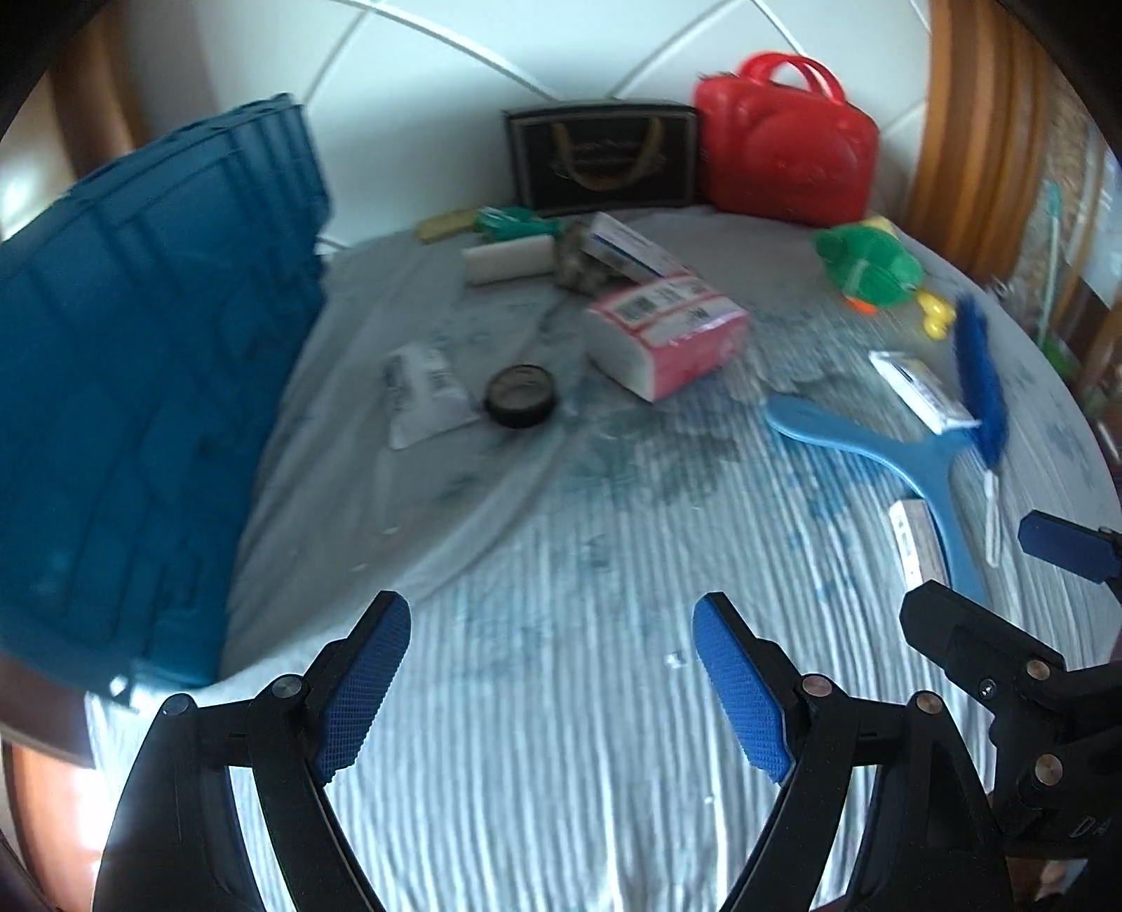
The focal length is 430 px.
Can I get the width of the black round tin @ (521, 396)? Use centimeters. That'd be about 5.7 centimeters.
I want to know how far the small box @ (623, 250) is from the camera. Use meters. Roughly 0.368 meters.
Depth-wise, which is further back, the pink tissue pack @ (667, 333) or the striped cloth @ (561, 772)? Probably the pink tissue pack.
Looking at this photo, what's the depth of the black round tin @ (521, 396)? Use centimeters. Somewhere near 32.8 centimeters.
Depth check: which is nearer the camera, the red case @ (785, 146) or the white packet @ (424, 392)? The white packet is the nearer one.
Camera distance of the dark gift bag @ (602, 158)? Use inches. Roughly 19.2 inches.
